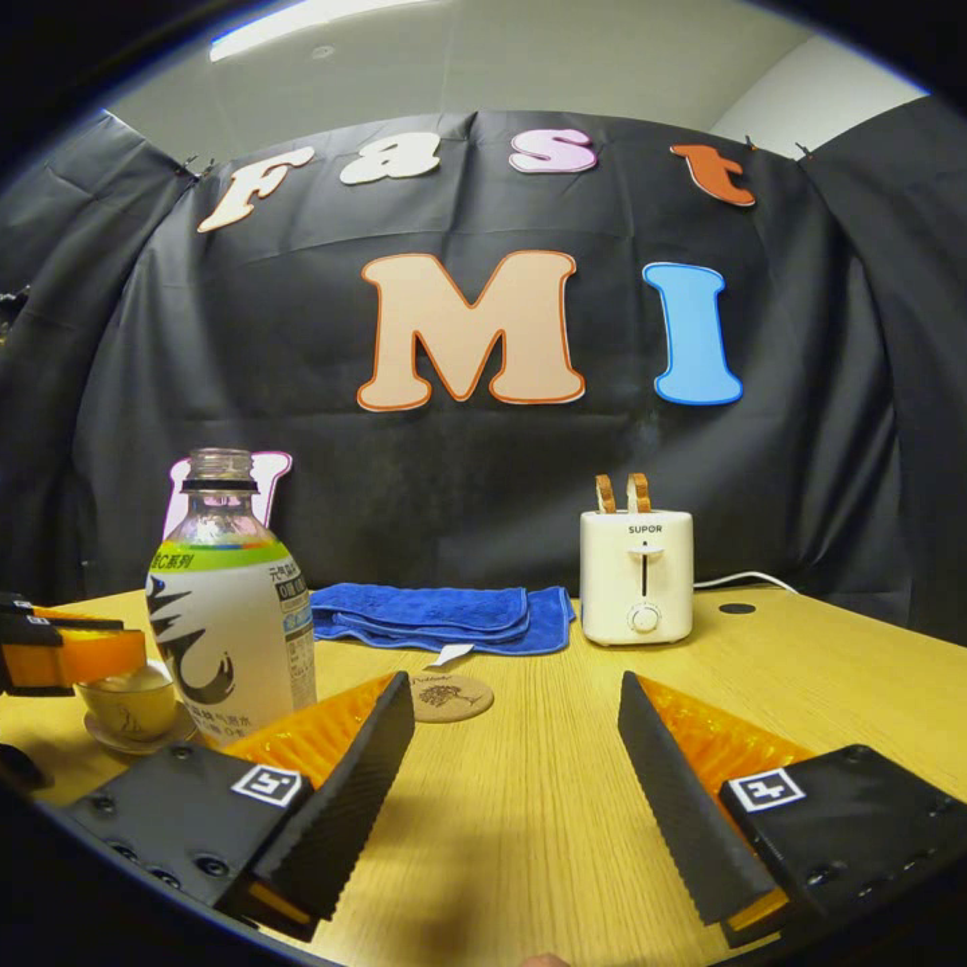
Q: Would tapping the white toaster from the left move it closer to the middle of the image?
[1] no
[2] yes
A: [1] no
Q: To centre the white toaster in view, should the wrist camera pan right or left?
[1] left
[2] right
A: [2] right
